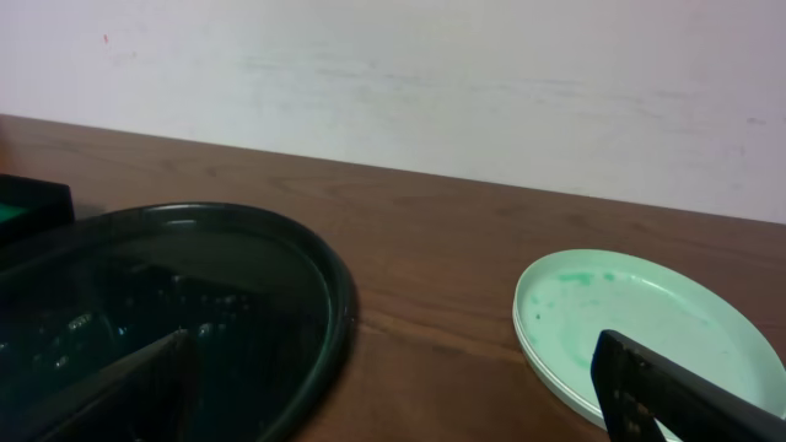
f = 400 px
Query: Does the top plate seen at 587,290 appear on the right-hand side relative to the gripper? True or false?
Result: True
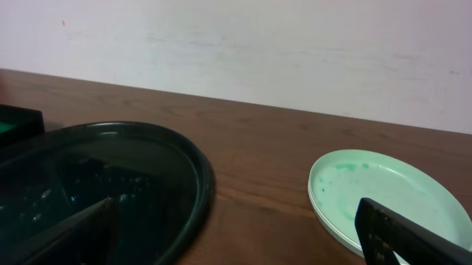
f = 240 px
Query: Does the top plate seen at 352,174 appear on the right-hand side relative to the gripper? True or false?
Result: True
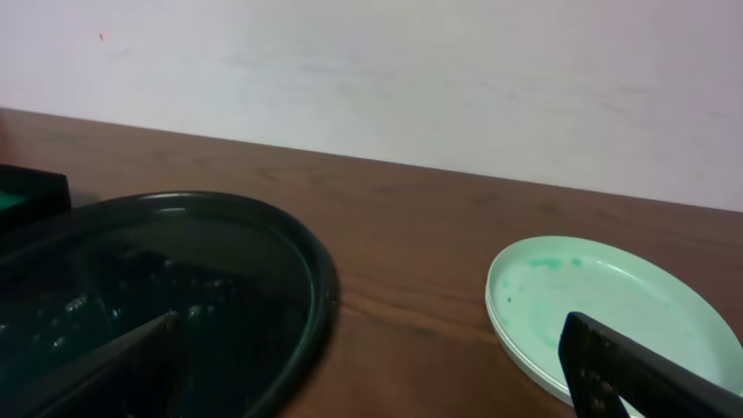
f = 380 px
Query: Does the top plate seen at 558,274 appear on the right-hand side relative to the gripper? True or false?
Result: True
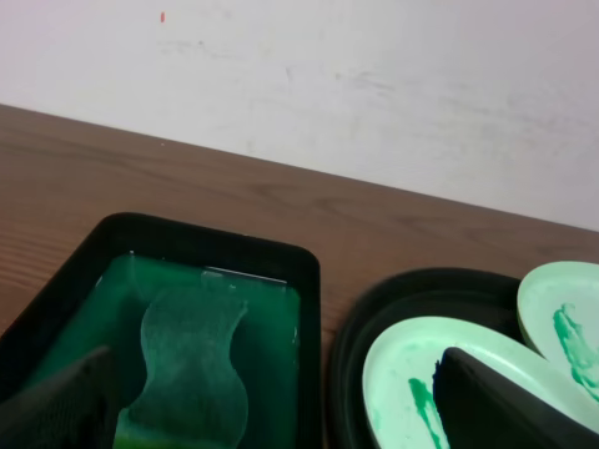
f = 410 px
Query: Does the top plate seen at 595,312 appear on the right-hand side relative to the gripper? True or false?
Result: True
